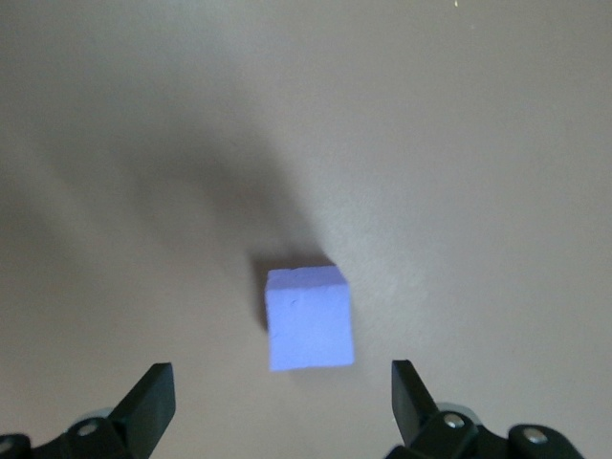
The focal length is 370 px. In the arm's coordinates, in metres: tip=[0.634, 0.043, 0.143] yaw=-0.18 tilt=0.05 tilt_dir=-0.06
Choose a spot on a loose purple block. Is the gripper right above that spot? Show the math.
Loose purple block: at (308, 318)
Going straight down, the gripper lands at: (284, 303)
Error right in the picture ≈ 0.016 m
Error up in the picture ≈ -0.012 m
Picture right, in the arm's axes = (cos(yaw), sin(yaw)) = (cos(-0.18), sin(-0.18)) = (0.984, -0.179)
Picture up, in the arm's axes = (-sin(yaw), cos(yaw)) = (0.179, 0.984)
Move = error right · picture right + error up · picture up = 0.016 · (0.984, -0.179) + (-0.012) · (0.179, 0.984) = (0.014, -0.015) m
Goal = tip + move = (0.634, 0.043) + (0.014, -0.015) = (0.648, 0.028) m
Distance to move = √(0.014² + (-0.015)²) = 0.021 m
Lined up (within 0.02 m)? 0.021 ≥ 0.02, so no
